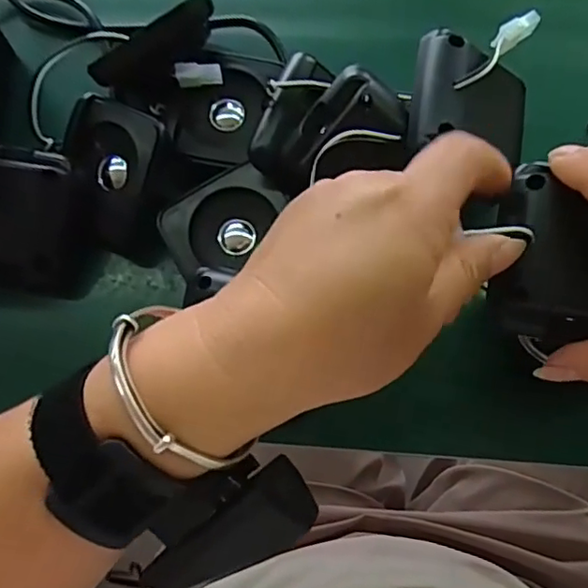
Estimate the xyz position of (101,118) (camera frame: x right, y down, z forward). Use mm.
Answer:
(-103, -93, 364)

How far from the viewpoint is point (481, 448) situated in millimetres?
343

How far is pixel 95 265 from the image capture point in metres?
0.365

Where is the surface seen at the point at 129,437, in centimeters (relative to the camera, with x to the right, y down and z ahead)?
(-4.9, 4.5, 18.3)

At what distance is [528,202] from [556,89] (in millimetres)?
154

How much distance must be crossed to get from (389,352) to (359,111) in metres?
0.142

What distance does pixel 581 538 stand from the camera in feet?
1.340

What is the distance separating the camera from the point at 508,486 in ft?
1.602

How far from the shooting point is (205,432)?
7.18 inches

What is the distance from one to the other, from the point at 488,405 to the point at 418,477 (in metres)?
0.370

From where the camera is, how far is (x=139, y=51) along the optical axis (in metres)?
0.351

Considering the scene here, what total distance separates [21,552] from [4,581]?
0.011m

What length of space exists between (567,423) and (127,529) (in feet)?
0.838

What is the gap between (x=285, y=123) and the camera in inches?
12.76

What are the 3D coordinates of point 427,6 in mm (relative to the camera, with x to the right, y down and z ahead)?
(89, -180, 396)

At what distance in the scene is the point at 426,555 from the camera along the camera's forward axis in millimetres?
392

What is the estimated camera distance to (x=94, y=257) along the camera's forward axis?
363 millimetres
